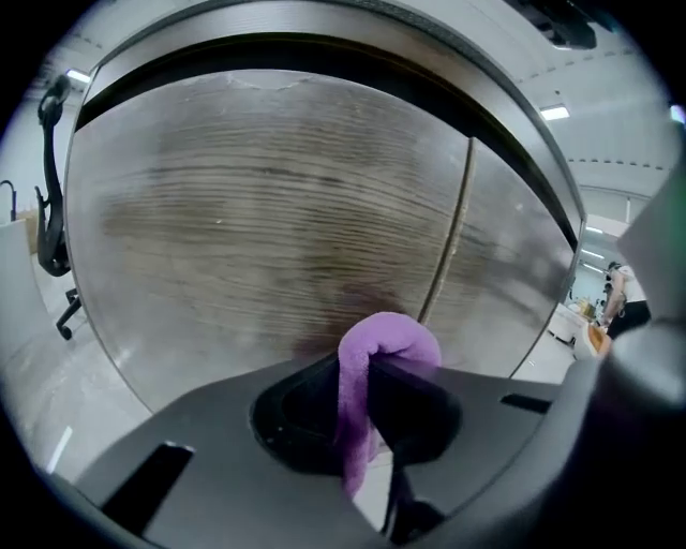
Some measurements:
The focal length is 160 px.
Q: Give me the range from the camera to the wood-grain cabinet door seen at (258, 225). (in centimetres) Format: JSON
A: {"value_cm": 7.5}
Q: The wood-grain cabinet door seen at (258, 225) to the purple cloth seen at (387, 341), how far? (in centimetres) Format: JSON
A: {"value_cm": 9.3}
Q: What's the distance between the point at (314, 300) and the point at (429, 142)? (in centimetres) Format: JSON
A: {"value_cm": 11.7}
Q: What is the depth value of the purple cloth seen at (387, 341)? (in centimetres) Format: JSON
A: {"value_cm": 8.6}
Q: What depth would a depth sensor at the camera report for the point at (444, 198)? (in centimetres) Format: JSON
A: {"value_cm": 8.6}
Q: What's the depth of the point at (416, 352) in this frame? (in centimetres) Format: JSON
A: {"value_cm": 8.8}
Q: Work out how far the point at (336, 250) is from the camera's viewpoint. (in centimetres) Format: JSON
A: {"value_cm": 8.7}
